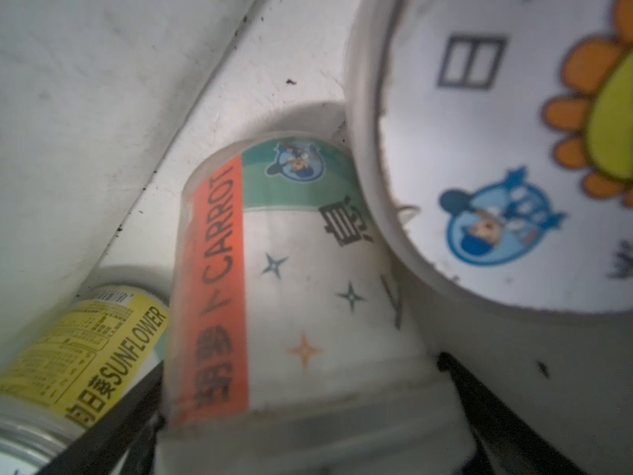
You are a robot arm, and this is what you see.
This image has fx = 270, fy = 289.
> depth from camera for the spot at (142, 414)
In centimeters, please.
7 cm
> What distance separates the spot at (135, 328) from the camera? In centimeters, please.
13 cm
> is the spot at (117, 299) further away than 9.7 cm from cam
Yes
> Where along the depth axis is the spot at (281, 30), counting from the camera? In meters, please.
0.09 m
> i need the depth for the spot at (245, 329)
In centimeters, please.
6 cm
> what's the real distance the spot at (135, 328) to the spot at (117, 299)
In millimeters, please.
20 mm
